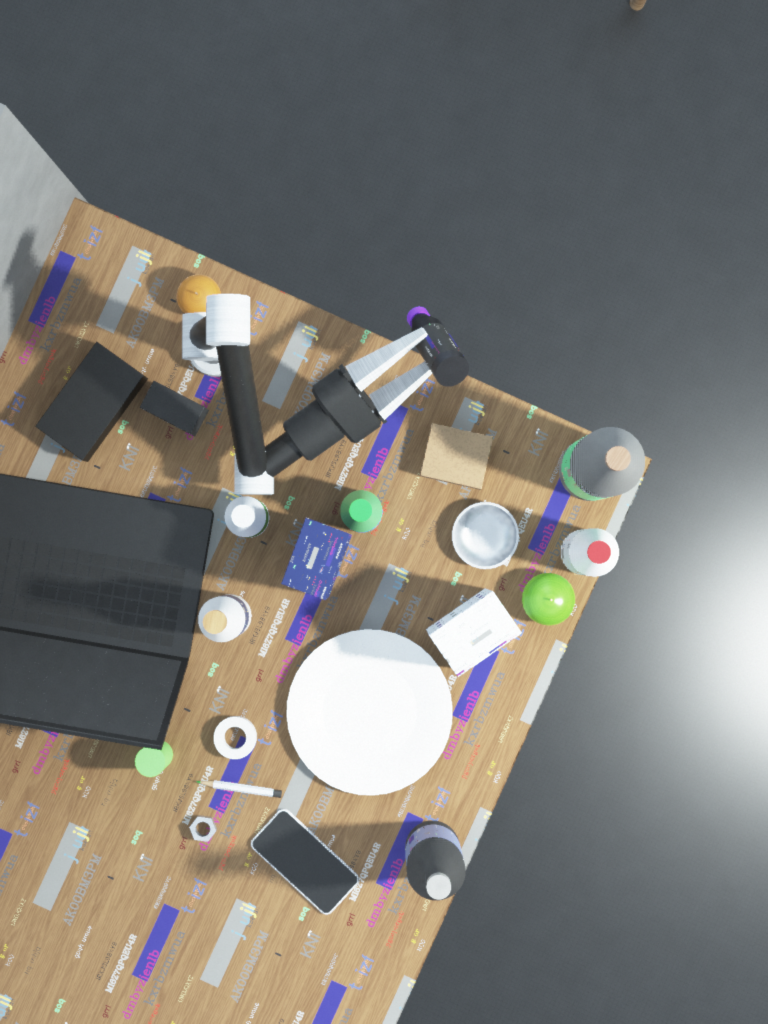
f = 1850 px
Measured in 3D, the distance from the point at (111, 617) to the bottle at (224, 617) is 0.28 m.
The depth of the nut at (197, 833) is 2.55 m.
The depth of the box at (91, 402) is 2.53 m.
